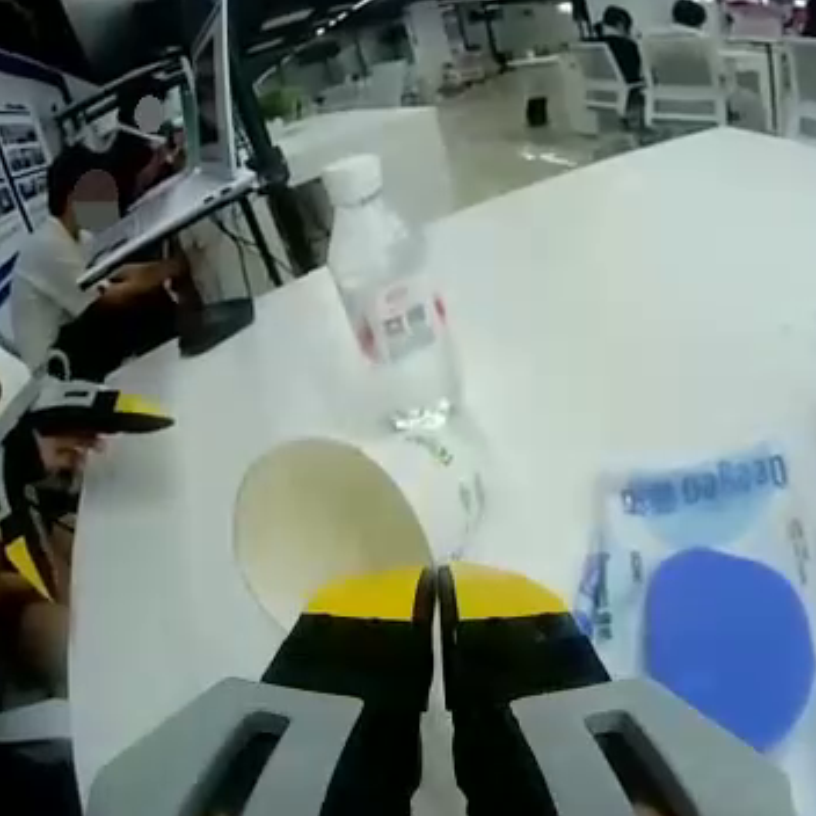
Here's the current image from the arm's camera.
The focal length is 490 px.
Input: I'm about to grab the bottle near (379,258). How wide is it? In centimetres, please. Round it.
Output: 5 cm
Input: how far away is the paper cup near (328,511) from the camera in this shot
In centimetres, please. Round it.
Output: 14 cm
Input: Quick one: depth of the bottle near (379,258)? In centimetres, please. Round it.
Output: 26 cm
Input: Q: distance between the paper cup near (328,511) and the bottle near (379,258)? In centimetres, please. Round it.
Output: 16 cm
